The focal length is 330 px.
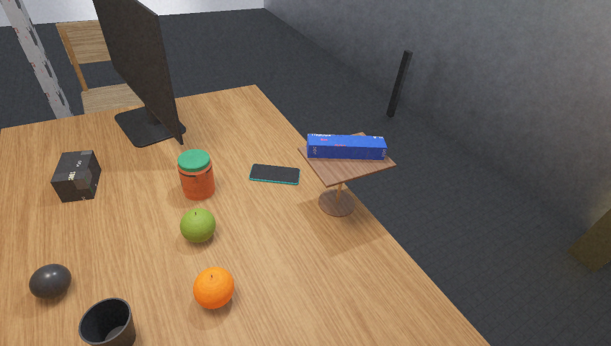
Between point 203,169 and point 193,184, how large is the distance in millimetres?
49

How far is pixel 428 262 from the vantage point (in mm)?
1836

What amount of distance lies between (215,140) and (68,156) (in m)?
0.397

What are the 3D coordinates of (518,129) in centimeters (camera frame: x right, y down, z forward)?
(149.0, -30.5, 230.4)

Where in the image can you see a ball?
(50, 281)

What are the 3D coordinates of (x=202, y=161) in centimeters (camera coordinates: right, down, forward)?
(-25.8, -3.0, 82.0)

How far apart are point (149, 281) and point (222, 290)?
0.184m

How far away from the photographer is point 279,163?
3.345 feet

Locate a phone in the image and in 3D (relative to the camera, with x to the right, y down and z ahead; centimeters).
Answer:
(274, 174), at (-9.0, 0.5, 96.6)

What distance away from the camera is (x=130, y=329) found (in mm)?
571

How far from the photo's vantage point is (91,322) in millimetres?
568

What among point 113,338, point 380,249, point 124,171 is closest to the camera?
point 113,338

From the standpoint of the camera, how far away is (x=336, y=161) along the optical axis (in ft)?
2.562

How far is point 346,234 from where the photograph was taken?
834 mm

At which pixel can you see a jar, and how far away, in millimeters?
(196, 174), 810 millimeters

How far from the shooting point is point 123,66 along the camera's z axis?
1.065 m

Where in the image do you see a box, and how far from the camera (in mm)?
[76,176], 805 mm

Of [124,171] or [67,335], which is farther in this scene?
[124,171]

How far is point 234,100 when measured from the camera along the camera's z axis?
127.6 cm

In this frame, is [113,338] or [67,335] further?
[67,335]

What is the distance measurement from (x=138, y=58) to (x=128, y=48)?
0.075 m
